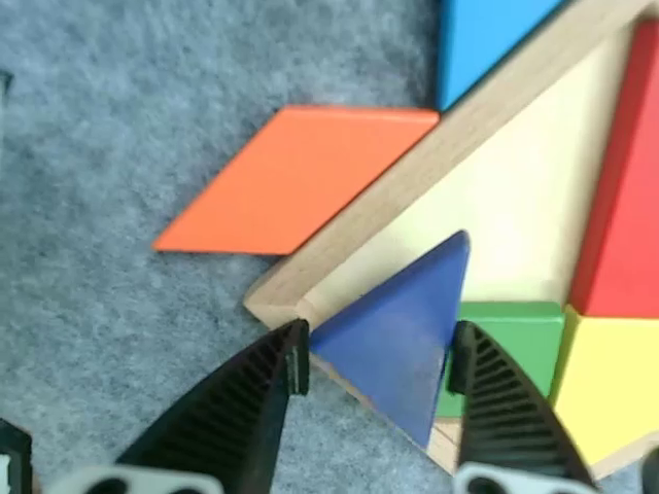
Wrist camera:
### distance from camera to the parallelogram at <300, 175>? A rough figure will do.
About 4 inches

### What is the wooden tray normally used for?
Holding the puzzle pieces

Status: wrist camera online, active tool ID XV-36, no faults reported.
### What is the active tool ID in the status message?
The active tool ID is XV-36.

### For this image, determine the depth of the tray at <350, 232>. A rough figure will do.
About 4 inches

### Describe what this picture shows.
A gripper holds a blue triangular piece over a wooden tray with green, yellow and red pieces in it, while orange and light blue pieces lie outside it on a grey surface.

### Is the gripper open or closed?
Closed around a blue piece

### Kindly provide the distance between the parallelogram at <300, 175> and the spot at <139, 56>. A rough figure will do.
About 2 inches

